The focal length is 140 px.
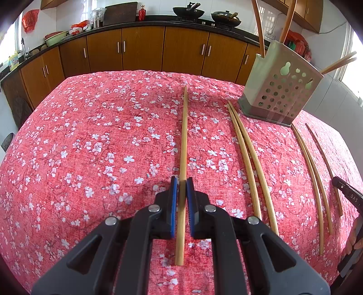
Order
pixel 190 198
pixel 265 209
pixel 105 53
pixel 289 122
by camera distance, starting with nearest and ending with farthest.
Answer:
1. pixel 190 198
2. pixel 265 209
3. pixel 289 122
4. pixel 105 53

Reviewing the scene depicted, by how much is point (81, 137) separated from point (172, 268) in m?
0.174

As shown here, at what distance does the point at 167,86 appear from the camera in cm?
23.8

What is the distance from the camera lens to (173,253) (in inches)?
3.43

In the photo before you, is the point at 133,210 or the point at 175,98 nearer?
the point at 133,210

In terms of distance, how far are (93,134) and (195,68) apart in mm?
1236

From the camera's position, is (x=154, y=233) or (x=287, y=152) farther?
(x=287, y=152)

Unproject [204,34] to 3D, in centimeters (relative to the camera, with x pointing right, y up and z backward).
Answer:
(19.9, 95.0, -85.8)

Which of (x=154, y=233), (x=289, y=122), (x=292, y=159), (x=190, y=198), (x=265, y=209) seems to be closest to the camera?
(x=154, y=233)

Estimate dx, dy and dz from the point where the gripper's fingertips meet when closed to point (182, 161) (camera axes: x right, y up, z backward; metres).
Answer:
(0.001, 0.022, -0.010)

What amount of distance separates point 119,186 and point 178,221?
61 mm

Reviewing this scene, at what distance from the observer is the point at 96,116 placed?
0.170 meters

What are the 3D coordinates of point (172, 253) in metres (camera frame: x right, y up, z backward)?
(-0.007, -0.083, -0.087)

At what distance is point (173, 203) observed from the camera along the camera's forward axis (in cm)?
8.5

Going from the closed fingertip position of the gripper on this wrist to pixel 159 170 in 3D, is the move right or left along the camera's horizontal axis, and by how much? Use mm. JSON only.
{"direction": "left", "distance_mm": 21}

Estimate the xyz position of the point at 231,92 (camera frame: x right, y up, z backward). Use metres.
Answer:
(0.106, 0.118, -0.264)

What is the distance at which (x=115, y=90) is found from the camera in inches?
8.62

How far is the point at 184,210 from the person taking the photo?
0.110m

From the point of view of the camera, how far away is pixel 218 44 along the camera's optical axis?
36.60 inches

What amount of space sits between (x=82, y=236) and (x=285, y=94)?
32.3 cm

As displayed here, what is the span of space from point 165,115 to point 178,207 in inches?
4.85

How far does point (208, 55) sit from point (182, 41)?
26.3cm

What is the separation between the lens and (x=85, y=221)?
89 millimetres

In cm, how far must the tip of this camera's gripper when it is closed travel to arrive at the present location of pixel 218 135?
8.4

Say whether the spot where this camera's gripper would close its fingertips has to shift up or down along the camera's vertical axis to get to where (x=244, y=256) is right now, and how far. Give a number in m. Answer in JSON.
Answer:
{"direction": "down", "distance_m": 0.023}

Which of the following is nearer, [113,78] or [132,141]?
[132,141]

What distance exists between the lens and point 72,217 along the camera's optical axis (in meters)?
0.087
